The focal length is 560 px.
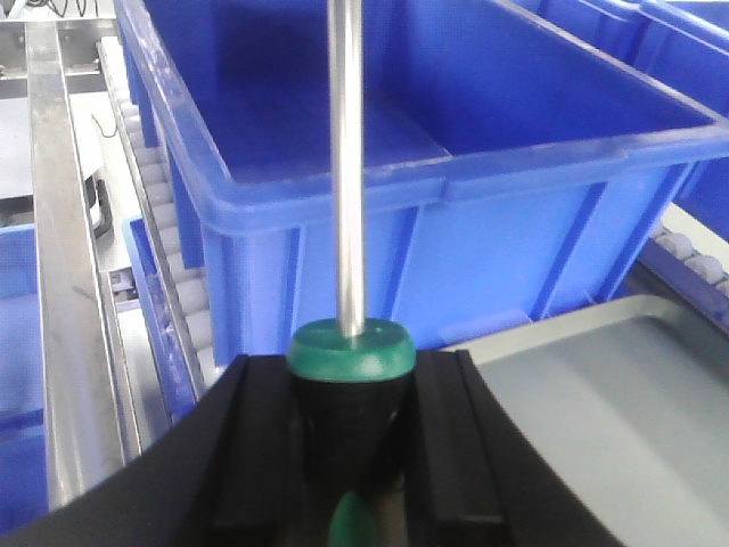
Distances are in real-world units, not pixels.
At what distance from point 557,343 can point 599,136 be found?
0.557ft

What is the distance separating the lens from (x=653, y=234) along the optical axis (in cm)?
58.2

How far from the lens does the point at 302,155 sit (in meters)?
0.604

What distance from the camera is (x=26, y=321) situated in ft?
3.389

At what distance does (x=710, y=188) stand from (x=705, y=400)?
0.841ft

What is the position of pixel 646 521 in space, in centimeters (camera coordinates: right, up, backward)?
(16.8, -15.6, -32.3)

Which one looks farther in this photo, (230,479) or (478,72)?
(478,72)

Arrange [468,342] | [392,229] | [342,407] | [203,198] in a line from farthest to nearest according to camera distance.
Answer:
[468,342] → [392,229] → [203,198] → [342,407]

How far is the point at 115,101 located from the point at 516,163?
0.571 meters

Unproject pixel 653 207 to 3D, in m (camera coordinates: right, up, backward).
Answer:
(0.209, 0.028, -0.394)

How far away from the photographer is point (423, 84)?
669 millimetres

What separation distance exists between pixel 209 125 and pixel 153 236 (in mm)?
165

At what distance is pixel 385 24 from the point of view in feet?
2.287

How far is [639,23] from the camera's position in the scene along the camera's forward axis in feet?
1.909

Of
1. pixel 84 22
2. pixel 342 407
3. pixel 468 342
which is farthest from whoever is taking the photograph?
pixel 84 22

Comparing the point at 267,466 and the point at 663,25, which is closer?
the point at 267,466

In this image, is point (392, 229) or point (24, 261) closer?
point (392, 229)

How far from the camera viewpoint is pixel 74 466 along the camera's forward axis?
0.299 m

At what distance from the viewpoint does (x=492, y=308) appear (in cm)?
39.9

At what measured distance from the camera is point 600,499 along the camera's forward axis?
0.332 metres

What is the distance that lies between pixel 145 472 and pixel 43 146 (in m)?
0.559

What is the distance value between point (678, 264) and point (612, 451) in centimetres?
21.8

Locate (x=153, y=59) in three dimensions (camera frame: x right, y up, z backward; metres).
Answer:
(-0.122, 0.116, -0.346)
